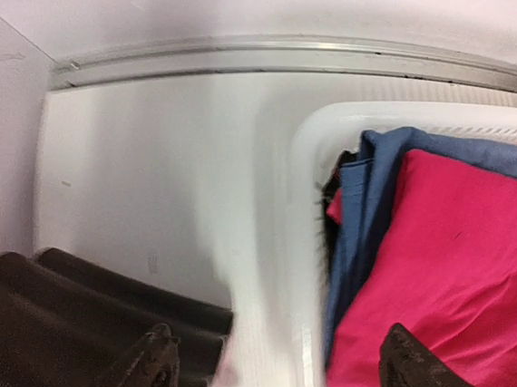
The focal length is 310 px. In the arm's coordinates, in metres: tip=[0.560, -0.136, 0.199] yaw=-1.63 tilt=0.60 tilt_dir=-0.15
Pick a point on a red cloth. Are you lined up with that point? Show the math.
Red cloth: at (470, 274)
Going straight down, the gripper lands at: (269, 273)
Offset right in the image ~ 0.133 m
Offset up in the image ~ 0.004 m
Image right, in the arm's axes = (cos(yaw), sin(yaw)) = (cos(-1.63), sin(-1.63)) = (-0.059, -0.998)
Image up, in the arm's axes = (-sin(yaw), cos(yaw)) = (0.998, -0.059)
Move = offset right * image right + offset up * image up = 0.133 * (-0.059, -0.998) + 0.004 * (0.998, -0.059) = (-0.004, -0.133) m
Goal = tip + move = (0.560, -0.136) + (-0.004, -0.133) = (0.556, -0.269) m
Length of the move = sqrt((-0.004)**2 + (-0.133)**2) = 0.133 m
Lined up (within 0.02 m)? 0.133 >= 0.02, so no
